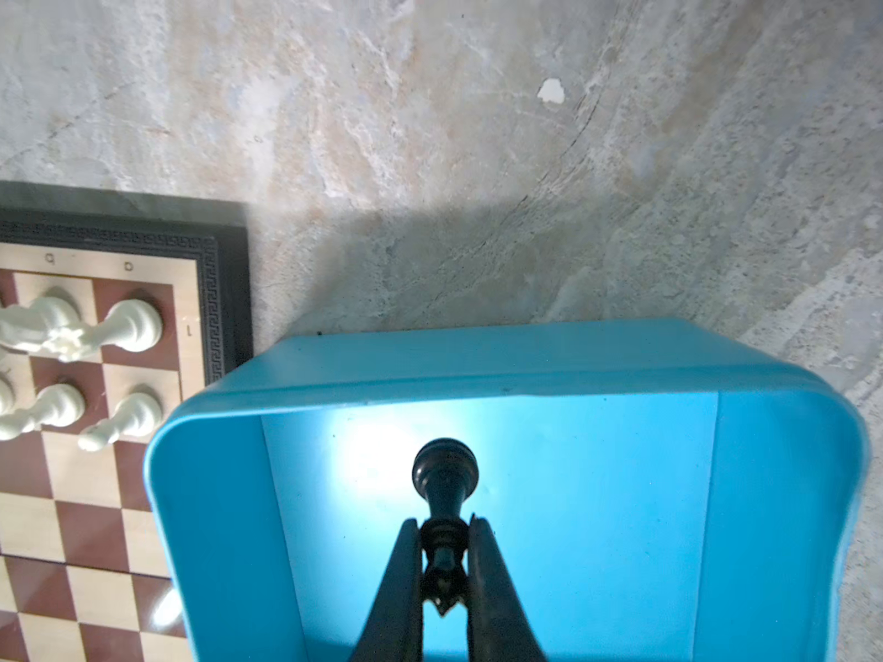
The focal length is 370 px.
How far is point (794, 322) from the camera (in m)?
0.14
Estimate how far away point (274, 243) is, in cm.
14.4
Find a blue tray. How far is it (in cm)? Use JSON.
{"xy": [673, 456], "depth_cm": 14.9}
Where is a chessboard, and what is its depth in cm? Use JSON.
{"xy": [37, 575], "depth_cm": 17.2}
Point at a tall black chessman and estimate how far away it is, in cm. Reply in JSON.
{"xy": [445, 474], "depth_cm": 10.1}
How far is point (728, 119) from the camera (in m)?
0.12
